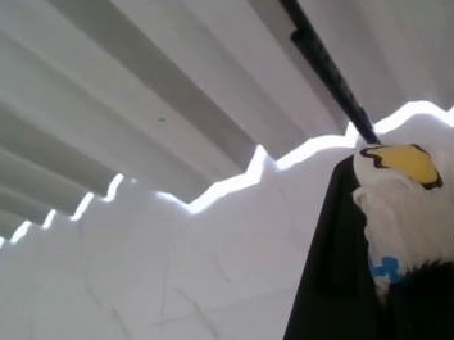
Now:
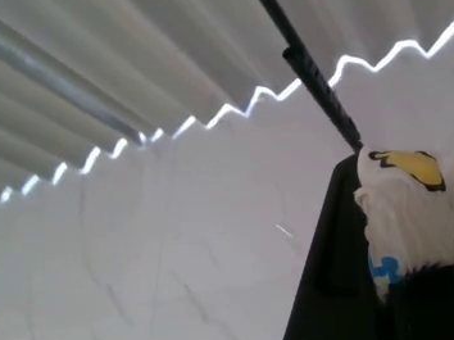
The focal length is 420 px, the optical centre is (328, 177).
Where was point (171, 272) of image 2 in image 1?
[178, 293]
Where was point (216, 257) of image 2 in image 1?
[224, 273]
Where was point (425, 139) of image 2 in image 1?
[434, 134]
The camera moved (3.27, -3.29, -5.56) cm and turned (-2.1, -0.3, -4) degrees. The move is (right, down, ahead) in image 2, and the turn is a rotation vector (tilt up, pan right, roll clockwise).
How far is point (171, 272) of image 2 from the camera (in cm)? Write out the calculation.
Same point in image 1: (178, 293)
Lens distortion: small
With the camera's turn undone = (178, 293) rotated by (2.1, 0.3, 4) degrees = (175, 266)
Shift in y = 266 - 272 = -6 px, too small to triangulate
Estimated depth ≈ 147.2 cm
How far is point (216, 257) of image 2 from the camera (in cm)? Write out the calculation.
Same point in image 1: (224, 273)
Lens distortion: small
With the camera's turn undone = (224, 273) rotated by (2.1, 0.3, 4) degrees = (221, 250)
Shift in y = 250 - 257 = -7 px, too small to triangulate
Estimated depth ≈ 143.4 cm
